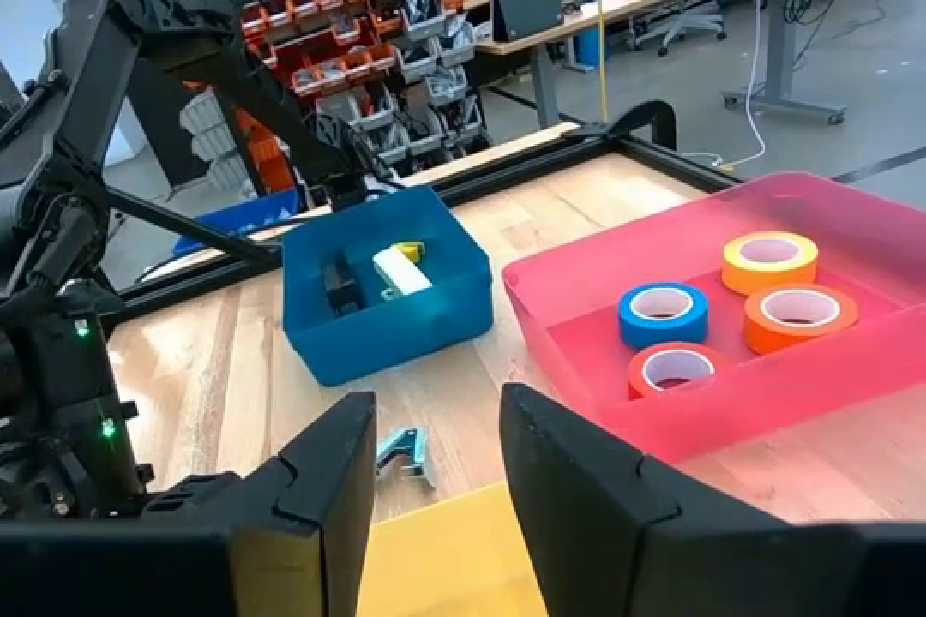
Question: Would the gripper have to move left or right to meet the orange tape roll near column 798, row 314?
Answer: From what I can see, right.

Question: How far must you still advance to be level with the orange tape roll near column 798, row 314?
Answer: Something like 25.3 centimetres.

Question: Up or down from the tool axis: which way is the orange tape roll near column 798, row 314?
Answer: Move the gripper down.

